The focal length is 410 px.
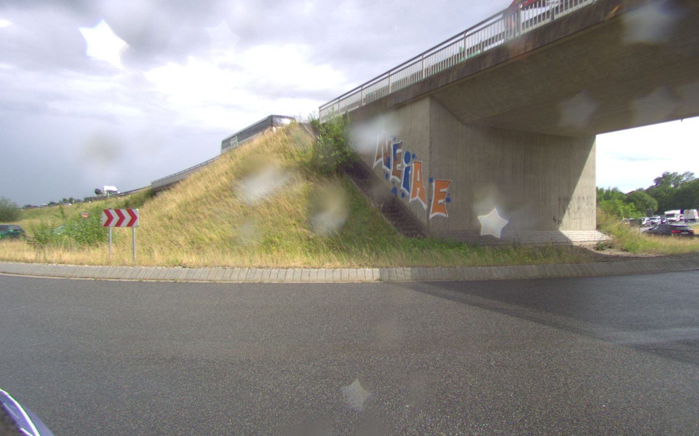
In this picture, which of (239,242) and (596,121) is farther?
(596,121)

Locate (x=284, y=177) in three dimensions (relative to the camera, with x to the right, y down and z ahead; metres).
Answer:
(-2.75, -1.65, 17.47)

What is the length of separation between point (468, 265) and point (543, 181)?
11153mm

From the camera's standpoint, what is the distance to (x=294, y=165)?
18.1m

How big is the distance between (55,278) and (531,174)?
17895 millimetres

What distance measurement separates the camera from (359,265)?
10.0m

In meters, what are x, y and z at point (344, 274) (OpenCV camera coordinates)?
(-0.11, 1.22, 9.17)

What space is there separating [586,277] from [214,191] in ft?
47.1

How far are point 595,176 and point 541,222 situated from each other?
500 cm

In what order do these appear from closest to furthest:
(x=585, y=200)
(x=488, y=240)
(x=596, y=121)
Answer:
(x=488, y=240) < (x=596, y=121) < (x=585, y=200)

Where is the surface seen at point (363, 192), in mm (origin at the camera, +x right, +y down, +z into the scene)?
(565, -1046, 16888)

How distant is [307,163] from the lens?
18.3 m

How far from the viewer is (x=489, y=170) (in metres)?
17.2

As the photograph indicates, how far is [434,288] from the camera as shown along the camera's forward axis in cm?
853

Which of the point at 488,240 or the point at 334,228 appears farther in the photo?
the point at 488,240

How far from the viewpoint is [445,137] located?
52.6 ft

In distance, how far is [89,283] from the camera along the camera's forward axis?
9.63 m

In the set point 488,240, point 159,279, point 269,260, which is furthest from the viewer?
point 488,240

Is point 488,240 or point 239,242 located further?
point 488,240

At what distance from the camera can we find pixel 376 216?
600 inches

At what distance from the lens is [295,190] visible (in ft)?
54.0

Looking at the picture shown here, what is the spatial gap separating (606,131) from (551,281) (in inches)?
502

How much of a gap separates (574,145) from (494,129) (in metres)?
5.68
